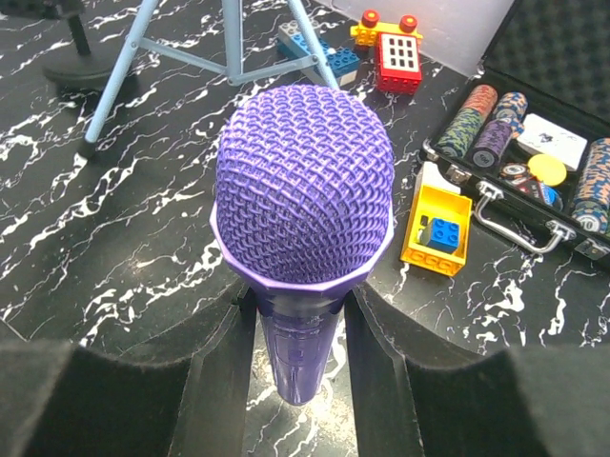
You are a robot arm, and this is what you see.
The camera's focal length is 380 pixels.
The depth at the purple microphone is 7.7cm.
The estimated distance from the blue brick toy at 441,233 to the purple microphone at 301,216 is 37.1cm.
The blue brick toy at 441,233 is at a depth of 41.6cm.
Edge to edge, the blue brick toy at 441,233 spans 3.8cm.
